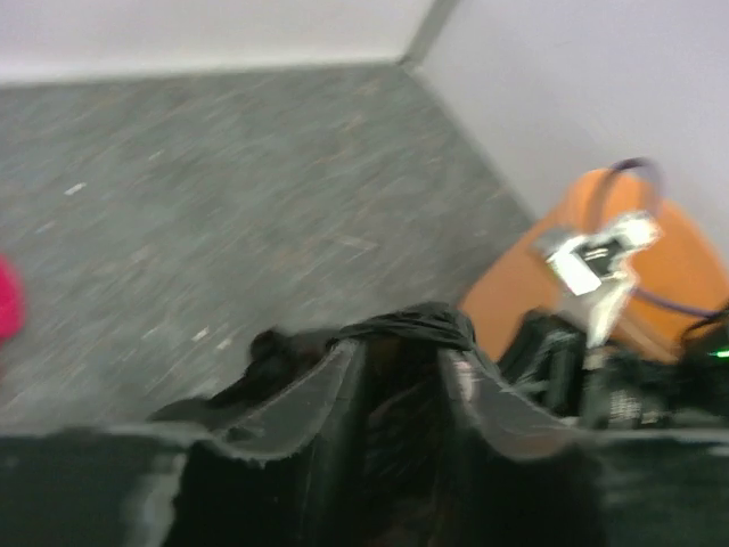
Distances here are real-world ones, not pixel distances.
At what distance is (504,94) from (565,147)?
0.493 feet

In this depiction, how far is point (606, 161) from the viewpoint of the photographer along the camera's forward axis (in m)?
0.758

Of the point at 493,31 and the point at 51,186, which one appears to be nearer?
the point at 51,186

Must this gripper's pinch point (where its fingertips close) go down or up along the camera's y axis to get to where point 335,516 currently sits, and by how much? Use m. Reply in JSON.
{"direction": "down", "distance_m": 0.023}

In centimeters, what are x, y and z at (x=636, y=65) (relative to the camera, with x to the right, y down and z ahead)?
(39.7, -30.4, 68.4)

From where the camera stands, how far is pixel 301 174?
669 millimetres

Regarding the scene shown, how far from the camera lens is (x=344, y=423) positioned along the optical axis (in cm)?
9.1

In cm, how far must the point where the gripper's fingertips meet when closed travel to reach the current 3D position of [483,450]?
8.6

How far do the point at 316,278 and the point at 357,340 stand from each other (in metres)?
0.462

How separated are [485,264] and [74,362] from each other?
1.721ft

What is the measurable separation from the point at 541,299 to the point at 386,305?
200mm

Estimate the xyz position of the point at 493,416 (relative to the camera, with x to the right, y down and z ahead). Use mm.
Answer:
(21, 24, 80)

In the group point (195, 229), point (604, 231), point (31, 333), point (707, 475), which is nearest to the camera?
point (707, 475)

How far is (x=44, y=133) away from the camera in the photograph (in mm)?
546

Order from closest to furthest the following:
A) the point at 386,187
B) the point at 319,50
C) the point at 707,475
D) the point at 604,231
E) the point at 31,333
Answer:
the point at 707,475 → the point at 604,231 → the point at 31,333 → the point at 386,187 → the point at 319,50

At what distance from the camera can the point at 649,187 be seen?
1.764 ft

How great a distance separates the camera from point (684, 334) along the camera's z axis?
0.296 metres

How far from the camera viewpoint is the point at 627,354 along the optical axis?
11.42 inches

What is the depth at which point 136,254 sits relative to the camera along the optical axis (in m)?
0.516

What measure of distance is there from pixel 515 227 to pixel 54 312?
2.117 ft

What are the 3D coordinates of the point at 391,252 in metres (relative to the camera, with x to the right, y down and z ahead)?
(0.037, -0.028, 0.662)

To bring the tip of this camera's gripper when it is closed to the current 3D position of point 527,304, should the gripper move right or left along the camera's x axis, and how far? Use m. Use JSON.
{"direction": "right", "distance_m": 0.159}

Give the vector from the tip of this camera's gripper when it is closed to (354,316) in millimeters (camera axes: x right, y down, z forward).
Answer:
(-21, 31, 435)

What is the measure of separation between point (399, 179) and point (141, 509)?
73.7 cm

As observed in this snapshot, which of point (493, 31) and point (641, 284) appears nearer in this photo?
point (641, 284)

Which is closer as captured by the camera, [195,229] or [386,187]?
[195,229]

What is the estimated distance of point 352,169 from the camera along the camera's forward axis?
0.716 meters
